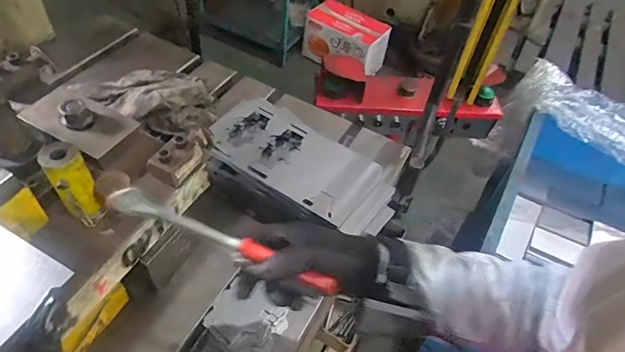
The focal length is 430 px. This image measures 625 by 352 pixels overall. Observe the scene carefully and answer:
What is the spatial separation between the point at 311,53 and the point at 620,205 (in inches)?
75.74

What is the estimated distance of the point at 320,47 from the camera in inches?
109.09

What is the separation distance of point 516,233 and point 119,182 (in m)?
1.335

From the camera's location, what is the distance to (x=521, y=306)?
1.286 ft

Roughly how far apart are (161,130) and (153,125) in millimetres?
17

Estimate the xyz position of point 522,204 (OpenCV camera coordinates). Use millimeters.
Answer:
(743, 100, 1523)

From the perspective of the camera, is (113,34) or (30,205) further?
(113,34)

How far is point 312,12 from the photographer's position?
267.4 centimetres

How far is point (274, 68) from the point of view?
9.501 ft

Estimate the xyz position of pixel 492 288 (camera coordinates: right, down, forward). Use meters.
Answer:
(0.167, 0.104, 0.398)

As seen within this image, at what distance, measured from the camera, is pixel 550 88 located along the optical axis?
1461 millimetres

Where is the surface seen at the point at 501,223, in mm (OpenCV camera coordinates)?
(522, 132, 1189)

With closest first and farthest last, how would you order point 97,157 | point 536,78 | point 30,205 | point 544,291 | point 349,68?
point 544,291 → point 30,205 → point 97,157 → point 349,68 → point 536,78

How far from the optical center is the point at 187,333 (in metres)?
0.562

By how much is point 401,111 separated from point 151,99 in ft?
2.511

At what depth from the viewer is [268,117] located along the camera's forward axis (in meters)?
0.741

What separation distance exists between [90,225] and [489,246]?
0.996 meters

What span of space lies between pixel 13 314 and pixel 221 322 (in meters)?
0.253

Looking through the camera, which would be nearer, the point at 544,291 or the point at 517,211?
the point at 544,291

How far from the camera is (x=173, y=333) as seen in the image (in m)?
0.570

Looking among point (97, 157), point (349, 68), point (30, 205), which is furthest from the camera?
point (349, 68)

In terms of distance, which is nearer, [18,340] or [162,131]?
[18,340]

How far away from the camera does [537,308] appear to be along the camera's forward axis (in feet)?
1.272
